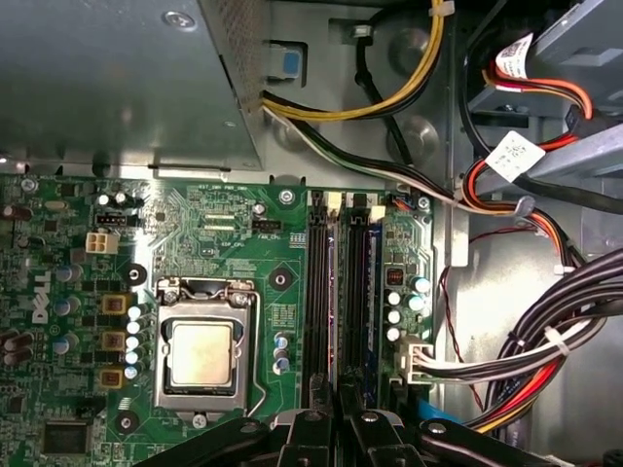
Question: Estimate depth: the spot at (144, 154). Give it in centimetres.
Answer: 18.2

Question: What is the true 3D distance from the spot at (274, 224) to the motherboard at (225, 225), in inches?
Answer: 1.0

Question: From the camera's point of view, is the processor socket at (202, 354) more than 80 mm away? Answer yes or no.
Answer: Yes

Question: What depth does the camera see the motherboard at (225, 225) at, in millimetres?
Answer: 201

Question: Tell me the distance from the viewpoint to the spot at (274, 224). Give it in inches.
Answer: 7.9

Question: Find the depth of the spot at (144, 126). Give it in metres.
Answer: 0.142

